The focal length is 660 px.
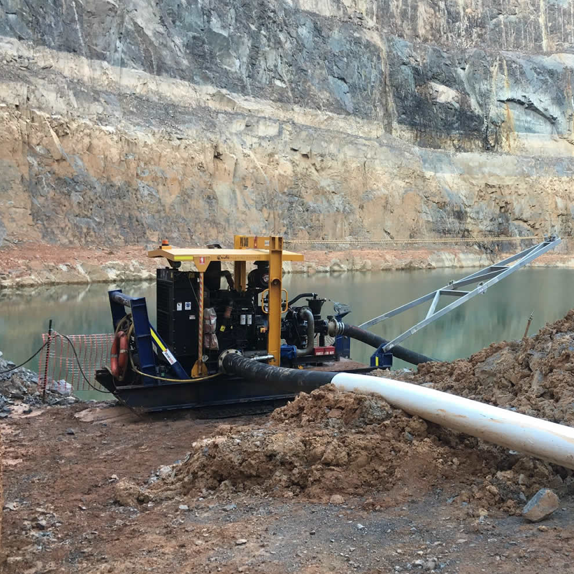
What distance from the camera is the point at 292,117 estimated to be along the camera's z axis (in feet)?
150

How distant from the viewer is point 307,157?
44.0 metres

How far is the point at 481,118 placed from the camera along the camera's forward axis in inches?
2215

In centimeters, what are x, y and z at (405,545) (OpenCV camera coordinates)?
(66, 145, 371)

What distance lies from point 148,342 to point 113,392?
34.2 inches

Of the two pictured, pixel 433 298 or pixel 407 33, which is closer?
pixel 433 298

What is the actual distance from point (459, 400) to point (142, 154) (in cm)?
3362

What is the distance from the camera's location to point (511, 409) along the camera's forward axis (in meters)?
5.08

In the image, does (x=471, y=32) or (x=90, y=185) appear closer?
(x=90, y=185)

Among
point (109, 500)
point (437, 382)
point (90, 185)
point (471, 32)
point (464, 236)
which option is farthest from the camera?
point (471, 32)

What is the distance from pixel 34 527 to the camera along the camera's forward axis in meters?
4.44

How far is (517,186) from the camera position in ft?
174

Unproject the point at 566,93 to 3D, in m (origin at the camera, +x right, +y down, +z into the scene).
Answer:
(25.34, -17.58, 59.68)

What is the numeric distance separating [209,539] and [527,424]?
6.85 ft

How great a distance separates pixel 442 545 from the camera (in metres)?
3.67

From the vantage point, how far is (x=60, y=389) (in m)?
9.70

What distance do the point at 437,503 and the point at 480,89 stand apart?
58.3m

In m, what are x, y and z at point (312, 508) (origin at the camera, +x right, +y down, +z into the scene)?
(0.16, 1.44, 4.30)

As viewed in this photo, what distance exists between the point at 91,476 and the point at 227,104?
39.6 metres

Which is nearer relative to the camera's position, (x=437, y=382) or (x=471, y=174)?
(x=437, y=382)

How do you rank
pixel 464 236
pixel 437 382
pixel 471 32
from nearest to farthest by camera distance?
pixel 437 382, pixel 464 236, pixel 471 32

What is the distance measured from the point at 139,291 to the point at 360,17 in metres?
39.4

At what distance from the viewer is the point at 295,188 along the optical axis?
42.5 metres
